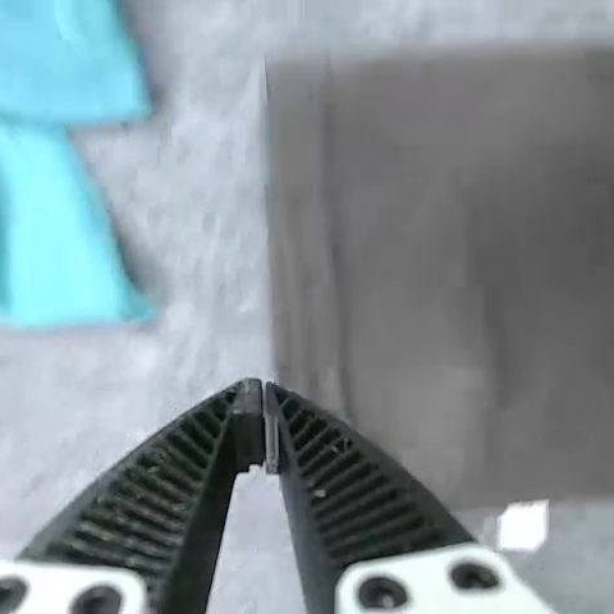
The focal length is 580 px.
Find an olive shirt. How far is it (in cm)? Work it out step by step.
Position in the image: (491, 256)
Edge pixels: (487, 50), (492, 508)
Apparent size = √((492 - 487)² + (508 - 50)²) = 458 px
Physical size ≈ 16.2 cm
Depth = focal length · physical size / apparent size = 580 · 16.2 / 458 = 20.5 cm
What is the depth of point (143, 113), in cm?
19.9
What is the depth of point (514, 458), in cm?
21.5
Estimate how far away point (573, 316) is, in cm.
20.7
